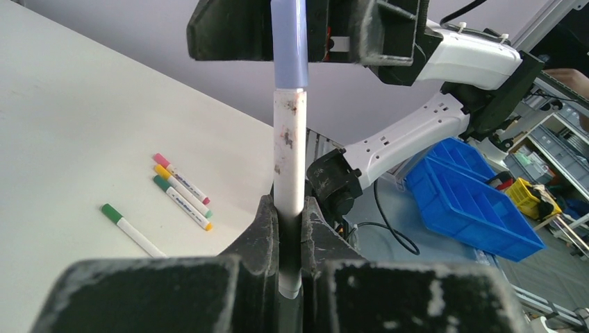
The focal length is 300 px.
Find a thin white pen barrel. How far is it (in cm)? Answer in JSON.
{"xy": [289, 98], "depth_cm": 10.1}
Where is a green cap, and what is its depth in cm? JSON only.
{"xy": [113, 215], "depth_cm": 39.5}
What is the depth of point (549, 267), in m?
3.04
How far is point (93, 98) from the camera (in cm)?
53.4
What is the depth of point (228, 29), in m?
0.14
